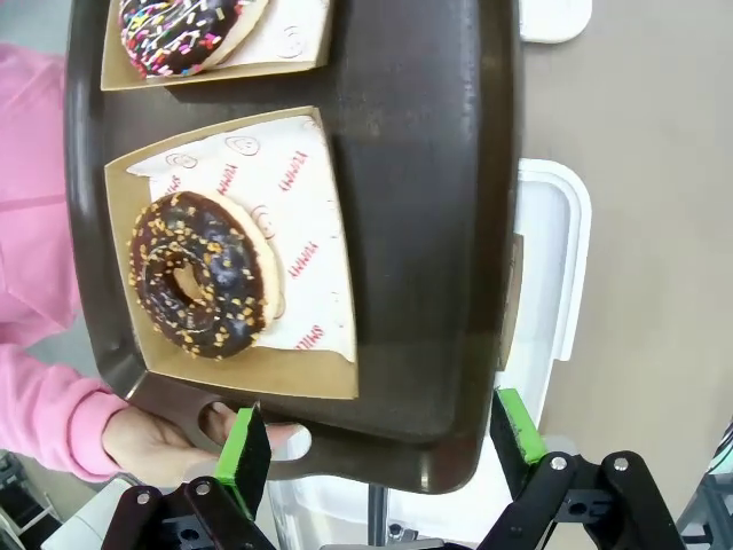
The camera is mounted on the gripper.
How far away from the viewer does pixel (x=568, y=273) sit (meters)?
0.332 m.
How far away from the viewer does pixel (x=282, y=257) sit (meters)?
0.193 m.
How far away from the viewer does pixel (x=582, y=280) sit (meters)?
0.328 m.
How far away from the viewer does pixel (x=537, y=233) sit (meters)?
0.346 m.
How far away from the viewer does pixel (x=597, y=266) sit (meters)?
0.345 m.
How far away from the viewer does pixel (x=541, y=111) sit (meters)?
0.323 m.
